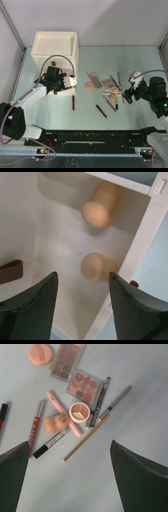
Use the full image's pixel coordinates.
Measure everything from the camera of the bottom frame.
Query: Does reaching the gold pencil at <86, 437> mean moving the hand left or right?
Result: Pretty sure it's right.
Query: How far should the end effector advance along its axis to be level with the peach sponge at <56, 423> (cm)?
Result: Around 12.6 centimetres forward.
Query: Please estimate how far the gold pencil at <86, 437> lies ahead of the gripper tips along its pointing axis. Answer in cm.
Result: 12.2 centimetres forward.
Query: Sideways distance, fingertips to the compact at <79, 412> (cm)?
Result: Best guess: 2.2 centimetres right.
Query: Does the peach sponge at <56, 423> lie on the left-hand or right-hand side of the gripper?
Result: The peach sponge at <56, 423>? left.
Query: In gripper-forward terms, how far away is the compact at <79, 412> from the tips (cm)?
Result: Around 16.8 centimetres forward.
